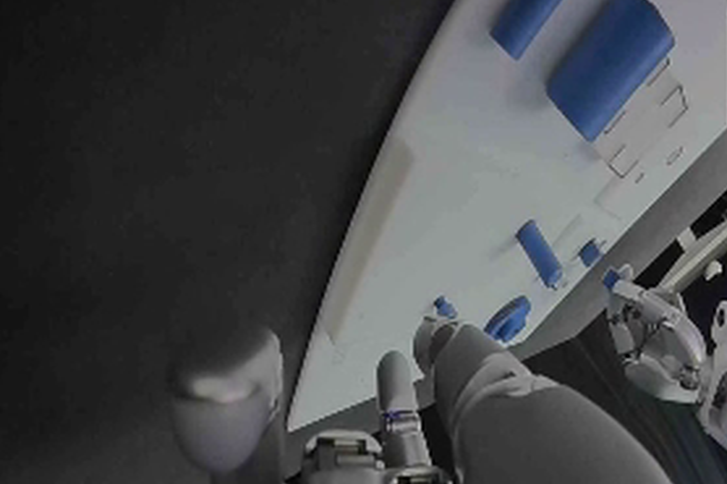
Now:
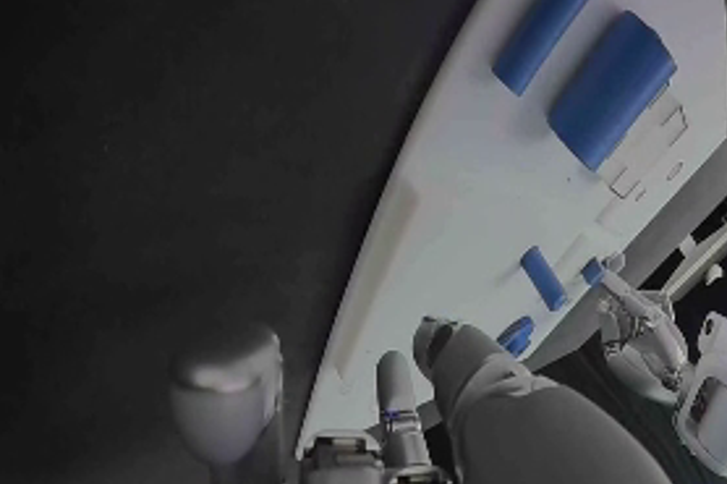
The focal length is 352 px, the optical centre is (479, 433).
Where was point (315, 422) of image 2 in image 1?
[308, 396]
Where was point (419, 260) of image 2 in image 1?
[413, 224]
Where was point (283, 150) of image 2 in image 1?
[279, 104]
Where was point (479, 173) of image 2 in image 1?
[476, 140]
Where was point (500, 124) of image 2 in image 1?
[498, 90]
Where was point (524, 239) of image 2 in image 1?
[520, 212]
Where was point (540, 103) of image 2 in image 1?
[538, 71]
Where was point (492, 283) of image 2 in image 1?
[487, 256]
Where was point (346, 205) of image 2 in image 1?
[341, 165]
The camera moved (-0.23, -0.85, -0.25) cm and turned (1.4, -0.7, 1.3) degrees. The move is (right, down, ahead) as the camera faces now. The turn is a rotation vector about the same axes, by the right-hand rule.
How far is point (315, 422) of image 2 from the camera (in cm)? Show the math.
In image 1: (308, 396)
Lens distortion: too large to triangulate
Depth by eye: about 23.5 cm
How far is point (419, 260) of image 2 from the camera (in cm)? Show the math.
In image 1: (413, 224)
Lens distortion: too large to triangulate
Depth by eye: about 16.0 cm
